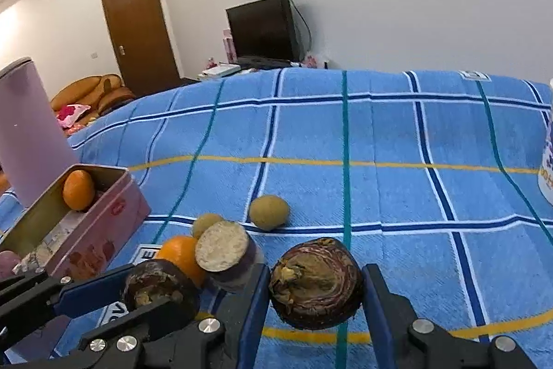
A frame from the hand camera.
Prompt: If the dark brown fruit seen at (x=316, y=283) were nudged slightly to the left from the camera's view, would the dark brown fruit seen at (x=316, y=283) and the orange seen at (x=77, y=185) end up further apart or closer together?
(A) further apart
(B) closer together
Response: (B) closer together

Prompt: To bring the camera into contact with one of the orange seen at (x=77, y=185) or the dark brown fruit seen at (x=316, y=283), which needs less travel?
(A) the orange
(B) the dark brown fruit
Response: (B) the dark brown fruit

Prompt: If the orange seen at (x=77, y=185) started tipping sideways toward the dark brown fruit seen at (x=316, y=283), which side of the orange seen at (x=77, y=185), left or right as the camera sees it, would need a brace?
(A) left
(B) right
Response: (B) right

Prompt: Where, left or right, would the blue checked cloth seen at (x=452, y=235) be in a left-right mirrored copy of the picture?
(A) right
(B) left
Response: (B) left

